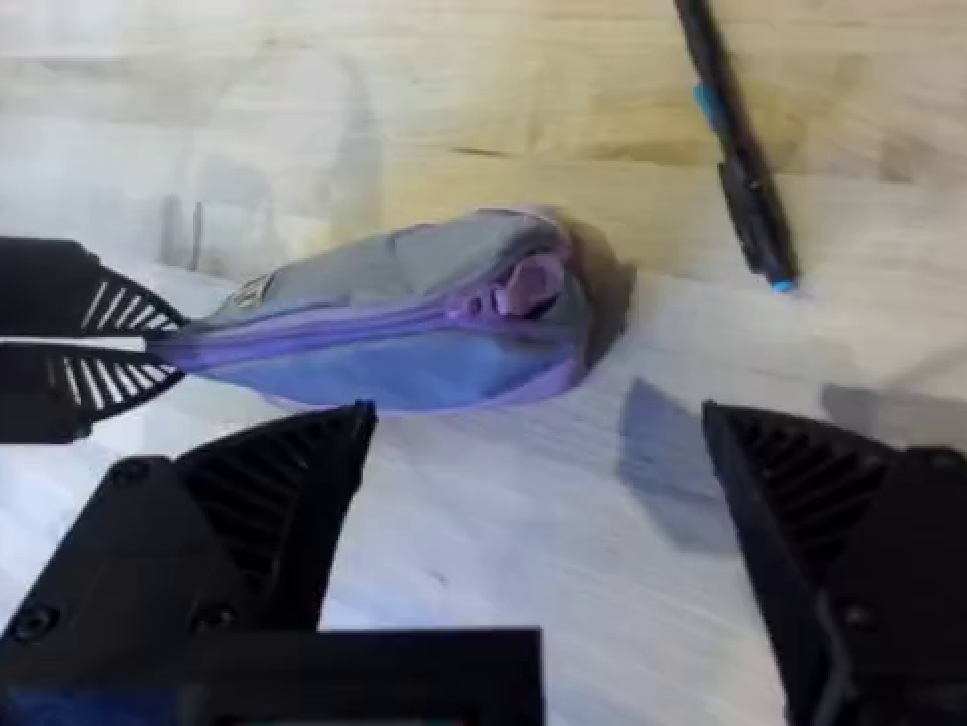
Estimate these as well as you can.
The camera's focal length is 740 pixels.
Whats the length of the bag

~0.166 metres

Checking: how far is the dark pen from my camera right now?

~0.287 metres

